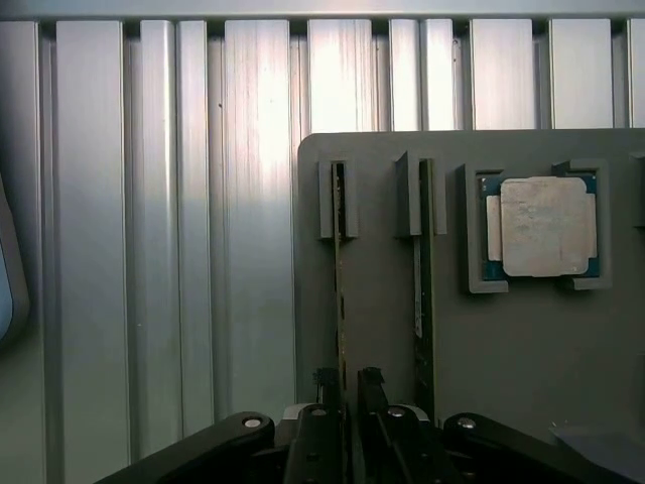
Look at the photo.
Q: What's the z-distance of the square silver processor chip at (545, 227) from the camera?
1. 10.3 centimeters
2. 17.1 centimeters
A: 2
Q: Answer this for the image: the grey holder block at (383, 332) closer to the camera than point (163, 461)?
1. Yes
2. No
A: 2
Q: How much further from the lens than point (392, 415) is the darker card at (423, 282)?
1. 10.7 centimeters
2. 18.4 centimeters
3. 3.6 centimeters
4. 6.2 centimeters
A: 4
Q: Distance of the grey holder block at (383, 332) relative to point (603, 426)?
1. 3.0 centimeters
2. 11.4 centimeters
3. 5.8 centimeters
4. 1.5 centimeters
A: 2
